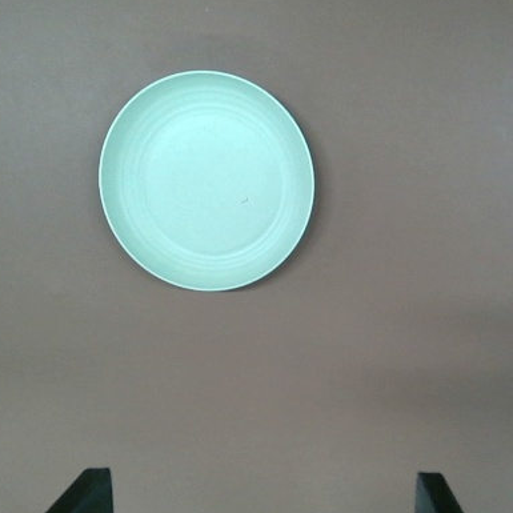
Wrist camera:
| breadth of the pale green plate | 22.9 cm |
